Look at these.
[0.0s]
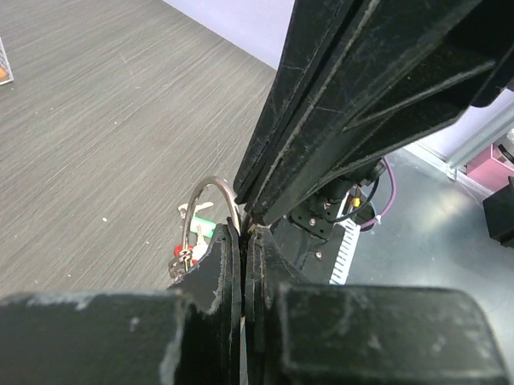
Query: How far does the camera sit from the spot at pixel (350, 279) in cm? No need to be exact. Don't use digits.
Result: fifty centimetres
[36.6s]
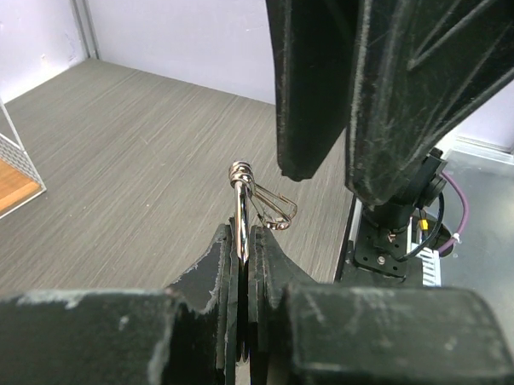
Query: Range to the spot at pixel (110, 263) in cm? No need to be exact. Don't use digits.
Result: forty-two centimetres
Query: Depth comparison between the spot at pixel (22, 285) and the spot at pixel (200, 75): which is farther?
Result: the spot at pixel (200, 75)
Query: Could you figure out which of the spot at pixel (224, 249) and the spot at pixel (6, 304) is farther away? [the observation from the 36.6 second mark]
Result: the spot at pixel (224, 249)
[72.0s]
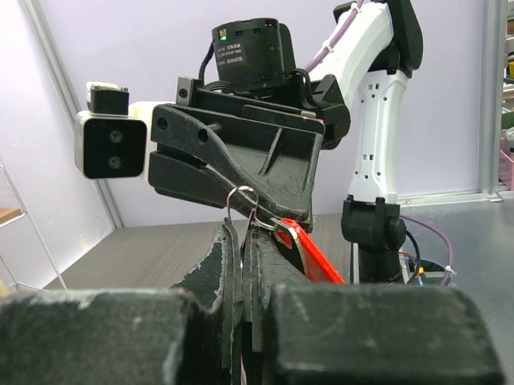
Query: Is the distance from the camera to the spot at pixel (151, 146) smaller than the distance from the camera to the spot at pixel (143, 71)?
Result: yes
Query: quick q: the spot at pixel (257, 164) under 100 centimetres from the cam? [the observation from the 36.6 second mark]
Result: yes
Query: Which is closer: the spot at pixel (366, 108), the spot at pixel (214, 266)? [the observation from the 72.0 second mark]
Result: the spot at pixel (214, 266)
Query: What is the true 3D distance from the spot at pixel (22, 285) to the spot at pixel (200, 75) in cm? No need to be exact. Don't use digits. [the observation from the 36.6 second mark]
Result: fifty-seven centimetres
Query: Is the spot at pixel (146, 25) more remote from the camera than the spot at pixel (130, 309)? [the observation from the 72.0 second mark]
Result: yes
